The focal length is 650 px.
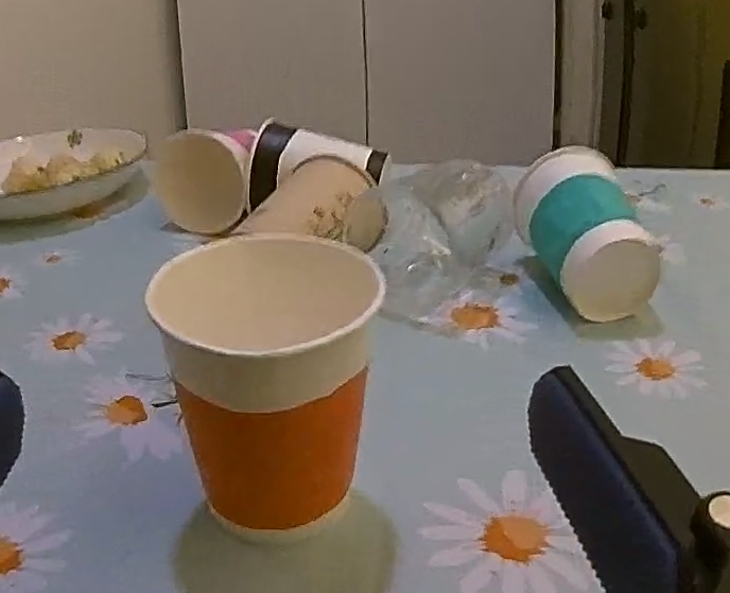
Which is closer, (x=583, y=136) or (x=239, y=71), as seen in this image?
(x=583, y=136)

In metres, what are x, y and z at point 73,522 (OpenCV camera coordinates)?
(-0.105, 0.088, 0.217)

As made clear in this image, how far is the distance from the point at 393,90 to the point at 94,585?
1607mm

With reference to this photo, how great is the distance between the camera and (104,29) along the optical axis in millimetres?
1273

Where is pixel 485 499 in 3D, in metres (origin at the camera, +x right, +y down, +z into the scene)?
(0.047, 0.078, 0.238)

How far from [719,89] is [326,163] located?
1051 millimetres

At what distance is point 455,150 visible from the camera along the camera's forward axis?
5.638 ft

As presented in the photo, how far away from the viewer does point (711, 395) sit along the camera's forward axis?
0.282 meters

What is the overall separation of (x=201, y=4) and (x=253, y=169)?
4.520 feet

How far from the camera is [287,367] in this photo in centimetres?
17.1

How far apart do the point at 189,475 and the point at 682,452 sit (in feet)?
0.669

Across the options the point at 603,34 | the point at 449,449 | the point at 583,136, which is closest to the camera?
the point at 449,449

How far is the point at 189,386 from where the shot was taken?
18.2 centimetres

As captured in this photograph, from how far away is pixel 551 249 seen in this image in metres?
0.358

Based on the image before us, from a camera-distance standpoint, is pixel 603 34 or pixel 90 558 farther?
pixel 603 34

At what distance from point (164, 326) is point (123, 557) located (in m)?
0.095

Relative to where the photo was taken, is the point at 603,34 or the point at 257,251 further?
the point at 603,34

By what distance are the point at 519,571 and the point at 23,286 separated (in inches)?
13.44

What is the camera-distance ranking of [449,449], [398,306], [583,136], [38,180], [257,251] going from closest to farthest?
[257,251]
[449,449]
[398,306]
[38,180]
[583,136]

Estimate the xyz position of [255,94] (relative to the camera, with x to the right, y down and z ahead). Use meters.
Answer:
(-0.294, -0.546, 1.690)

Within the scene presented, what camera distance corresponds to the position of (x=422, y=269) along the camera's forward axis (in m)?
0.397

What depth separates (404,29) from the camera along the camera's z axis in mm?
1578

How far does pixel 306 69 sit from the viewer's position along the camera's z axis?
64.83 inches
